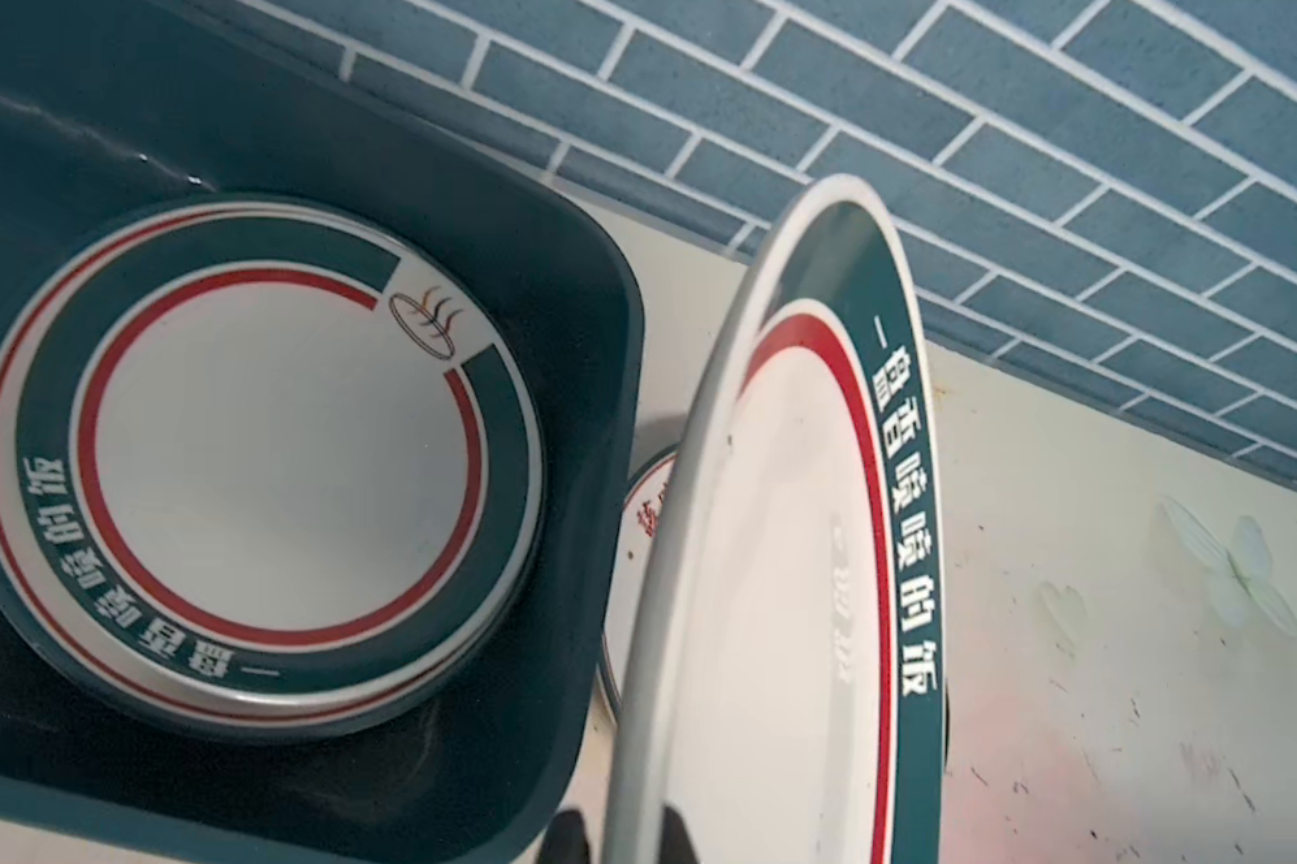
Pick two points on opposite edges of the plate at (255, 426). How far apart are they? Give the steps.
Physical span ~ 18.7 cm
Edges: (257, 198), (257, 734)
Apparent span = 734 - 198 = 536 px
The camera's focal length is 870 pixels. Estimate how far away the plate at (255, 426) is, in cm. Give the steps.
Distance = focal length * physical span / apparent span = 870 * 18.7 / 536 = 30.4 cm
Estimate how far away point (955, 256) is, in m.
0.547
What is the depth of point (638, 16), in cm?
43.5
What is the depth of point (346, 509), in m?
0.318
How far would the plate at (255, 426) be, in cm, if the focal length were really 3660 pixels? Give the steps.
Distance = focal length * physical span / apparent span = 3660 * 18.7 / 536 = 127.7 cm
